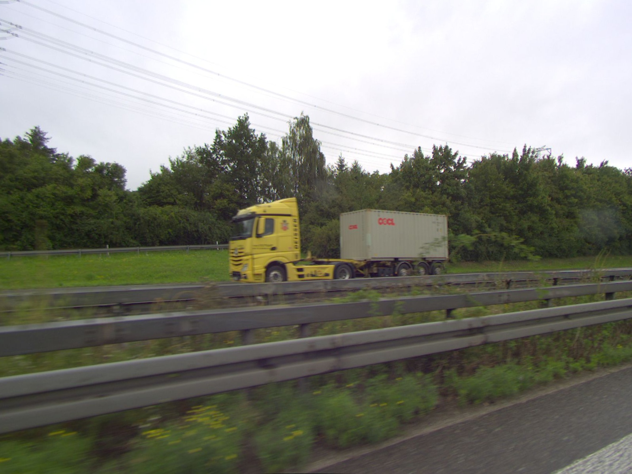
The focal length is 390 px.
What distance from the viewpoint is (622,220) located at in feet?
198

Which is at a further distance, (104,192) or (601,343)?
(104,192)

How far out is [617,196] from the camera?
60951 mm

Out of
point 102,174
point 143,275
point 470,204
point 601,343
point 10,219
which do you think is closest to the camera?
point 601,343

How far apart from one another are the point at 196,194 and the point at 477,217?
35.5 meters

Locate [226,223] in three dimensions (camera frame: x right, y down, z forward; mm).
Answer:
(-10780, -1515, 46227)

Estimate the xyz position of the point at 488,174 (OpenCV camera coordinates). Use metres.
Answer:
(19.80, -6.84, 45.20)

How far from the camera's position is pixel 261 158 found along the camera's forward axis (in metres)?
53.1

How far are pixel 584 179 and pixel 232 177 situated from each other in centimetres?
5351

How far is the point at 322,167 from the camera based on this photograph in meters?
55.4

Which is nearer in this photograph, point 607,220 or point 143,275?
point 143,275

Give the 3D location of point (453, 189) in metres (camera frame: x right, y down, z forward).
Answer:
(14.71, -4.90, 42.01)

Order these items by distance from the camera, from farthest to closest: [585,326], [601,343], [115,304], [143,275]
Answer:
[143,275] → [585,326] → [601,343] → [115,304]

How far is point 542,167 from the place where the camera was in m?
54.2

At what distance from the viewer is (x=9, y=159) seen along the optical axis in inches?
1366

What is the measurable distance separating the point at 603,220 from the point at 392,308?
6634cm

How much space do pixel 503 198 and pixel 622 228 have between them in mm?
27545

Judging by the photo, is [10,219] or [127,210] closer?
[10,219]

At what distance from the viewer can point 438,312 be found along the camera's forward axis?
4.98 meters

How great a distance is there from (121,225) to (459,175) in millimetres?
36027

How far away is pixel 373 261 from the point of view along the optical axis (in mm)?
21382

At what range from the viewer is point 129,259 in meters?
27.1

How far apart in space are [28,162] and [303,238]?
33.2 meters
